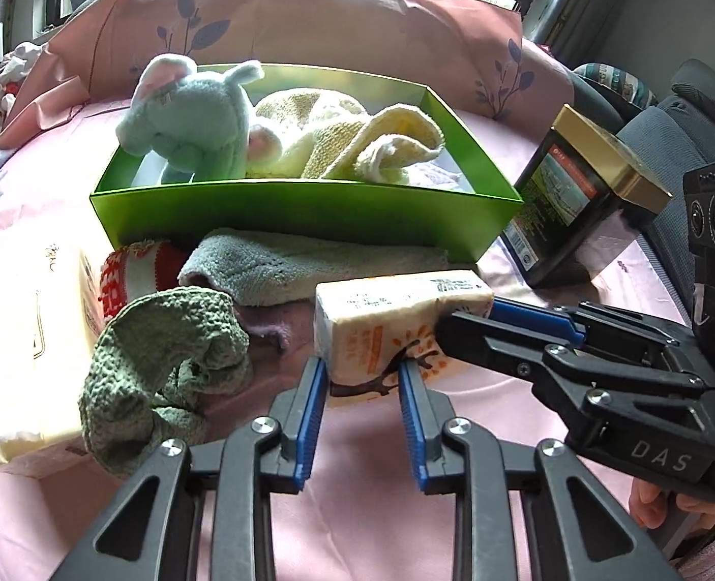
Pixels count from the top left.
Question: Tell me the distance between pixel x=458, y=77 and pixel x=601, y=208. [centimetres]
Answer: 43.6

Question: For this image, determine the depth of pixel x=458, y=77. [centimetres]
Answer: 45.5

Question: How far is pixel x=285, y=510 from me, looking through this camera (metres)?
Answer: 0.120

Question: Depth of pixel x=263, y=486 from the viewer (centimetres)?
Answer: 6.3

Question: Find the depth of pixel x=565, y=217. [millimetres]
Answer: 205

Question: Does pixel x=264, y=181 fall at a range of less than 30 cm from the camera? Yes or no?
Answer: Yes.

